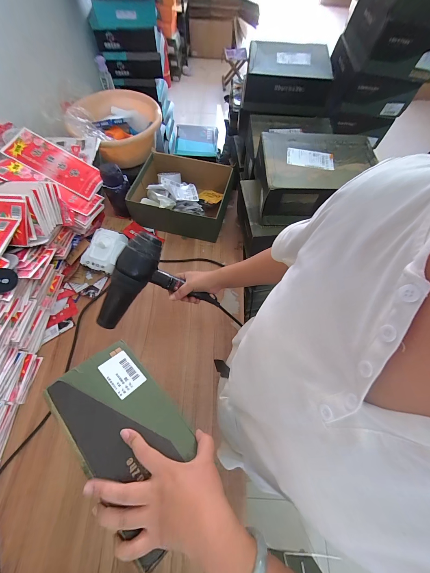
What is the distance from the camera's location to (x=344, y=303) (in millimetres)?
207

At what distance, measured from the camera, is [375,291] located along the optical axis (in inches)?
7.45

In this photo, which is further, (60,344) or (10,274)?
(60,344)

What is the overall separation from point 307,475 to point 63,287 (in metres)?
0.80

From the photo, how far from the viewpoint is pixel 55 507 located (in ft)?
1.78

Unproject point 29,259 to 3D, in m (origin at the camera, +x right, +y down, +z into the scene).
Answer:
(-0.501, -0.073, 0.619)

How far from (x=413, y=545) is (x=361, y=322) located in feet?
0.49

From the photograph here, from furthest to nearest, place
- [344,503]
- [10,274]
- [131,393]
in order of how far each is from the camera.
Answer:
[10,274] > [131,393] > [344,503]

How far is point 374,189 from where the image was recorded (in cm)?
22.1

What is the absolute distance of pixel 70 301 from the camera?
0.74 meters

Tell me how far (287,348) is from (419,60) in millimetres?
1169

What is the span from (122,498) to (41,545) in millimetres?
495

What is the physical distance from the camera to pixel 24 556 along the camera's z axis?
496 millimetres

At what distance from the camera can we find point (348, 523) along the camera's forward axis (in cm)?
18.2

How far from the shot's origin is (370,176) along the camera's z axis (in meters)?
0.24

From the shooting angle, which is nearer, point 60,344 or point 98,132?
point 60,344

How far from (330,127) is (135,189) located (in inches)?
33.64

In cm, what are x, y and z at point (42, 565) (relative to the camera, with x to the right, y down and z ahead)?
(-37.1, 59.8, 49.1)

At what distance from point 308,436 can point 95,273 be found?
0.77 meters

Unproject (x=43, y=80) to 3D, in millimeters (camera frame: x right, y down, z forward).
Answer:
(-786, -944, 1050)

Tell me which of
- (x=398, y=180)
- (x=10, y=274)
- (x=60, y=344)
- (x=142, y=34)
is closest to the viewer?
(x=398, y=180)

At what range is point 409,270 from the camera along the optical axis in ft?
0.54

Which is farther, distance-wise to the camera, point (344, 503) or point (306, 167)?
point (306, 167)
